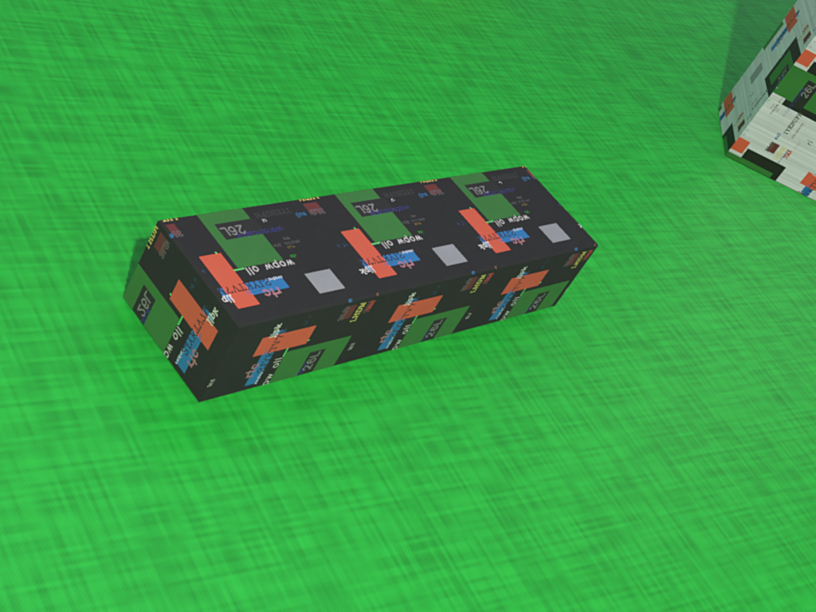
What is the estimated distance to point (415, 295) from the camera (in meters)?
0.490

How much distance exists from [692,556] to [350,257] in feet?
0.546

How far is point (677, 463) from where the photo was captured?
0.544 meters

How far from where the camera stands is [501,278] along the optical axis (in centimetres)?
52.7

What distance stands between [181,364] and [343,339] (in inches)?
2.34

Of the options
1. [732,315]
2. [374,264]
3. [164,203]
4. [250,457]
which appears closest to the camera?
[250,457]

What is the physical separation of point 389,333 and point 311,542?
0.322ft

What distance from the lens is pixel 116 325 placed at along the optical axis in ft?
1.503

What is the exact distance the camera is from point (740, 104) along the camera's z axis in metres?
0.780

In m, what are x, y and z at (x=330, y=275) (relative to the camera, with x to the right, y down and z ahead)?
(-0.026, -0.010, 0.467)

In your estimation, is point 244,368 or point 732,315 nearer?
point 244,368

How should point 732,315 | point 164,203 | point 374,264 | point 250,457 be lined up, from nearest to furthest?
point 250,457 < point 374,264 < point 164,203 < point 732,315

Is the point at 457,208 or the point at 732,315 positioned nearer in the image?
the point at 457,208

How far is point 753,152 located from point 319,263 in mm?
377

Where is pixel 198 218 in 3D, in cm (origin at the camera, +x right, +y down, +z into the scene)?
(-6.9, -2.9, 45.6)

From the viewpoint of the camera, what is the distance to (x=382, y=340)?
50.1 cm

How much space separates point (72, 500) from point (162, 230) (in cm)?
9.5

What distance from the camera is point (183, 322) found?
1.467 ft

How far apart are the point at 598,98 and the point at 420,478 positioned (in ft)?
1.118

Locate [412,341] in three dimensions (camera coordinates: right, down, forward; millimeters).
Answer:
(2, 13, 518)

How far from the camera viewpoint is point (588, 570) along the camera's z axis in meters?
0.476

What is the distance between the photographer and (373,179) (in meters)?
0.591
